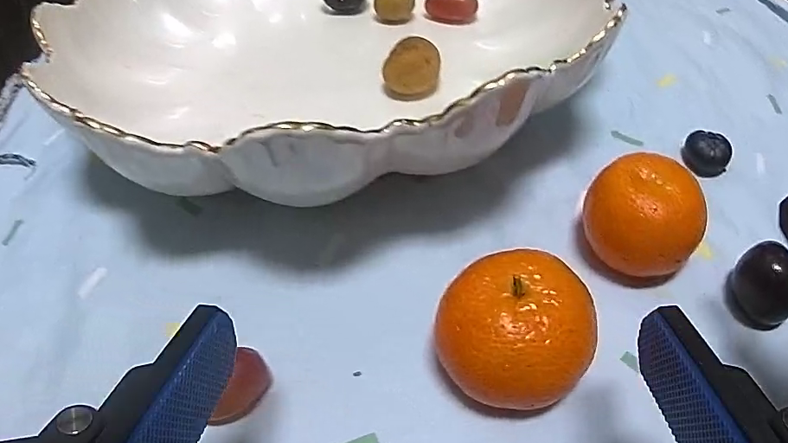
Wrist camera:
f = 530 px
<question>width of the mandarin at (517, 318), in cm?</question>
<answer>about 4.4 centimetres</answer>
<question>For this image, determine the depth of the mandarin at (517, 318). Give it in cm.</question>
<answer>about 12.9 centimetres</answer>
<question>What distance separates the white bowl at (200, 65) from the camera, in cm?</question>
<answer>about 26.6 centimetres</answer>
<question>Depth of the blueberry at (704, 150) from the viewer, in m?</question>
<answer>about 0.206 metres</answer>
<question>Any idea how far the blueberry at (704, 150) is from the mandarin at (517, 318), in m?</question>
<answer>about 0.130 metres</answer>
